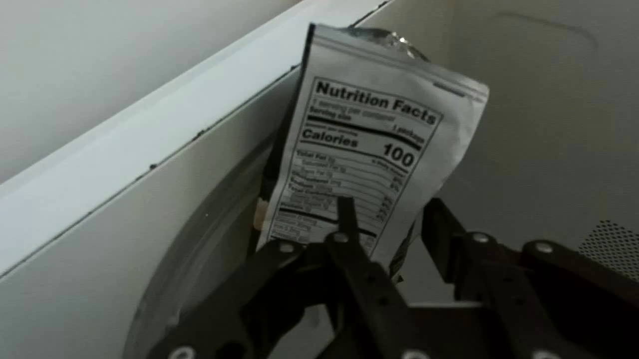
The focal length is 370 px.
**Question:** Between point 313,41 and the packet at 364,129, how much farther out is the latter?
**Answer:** 0.020 meters.

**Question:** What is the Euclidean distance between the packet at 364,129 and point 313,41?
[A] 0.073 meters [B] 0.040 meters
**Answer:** B

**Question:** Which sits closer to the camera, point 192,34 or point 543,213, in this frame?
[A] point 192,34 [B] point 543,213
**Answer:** A

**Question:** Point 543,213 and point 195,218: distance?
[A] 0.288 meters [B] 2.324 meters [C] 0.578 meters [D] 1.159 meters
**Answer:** A

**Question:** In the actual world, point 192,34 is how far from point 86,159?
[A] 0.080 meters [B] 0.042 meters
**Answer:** A

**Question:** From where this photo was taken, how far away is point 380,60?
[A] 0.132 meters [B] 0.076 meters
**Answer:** A

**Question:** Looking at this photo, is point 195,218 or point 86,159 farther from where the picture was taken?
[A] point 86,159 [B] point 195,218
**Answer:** B

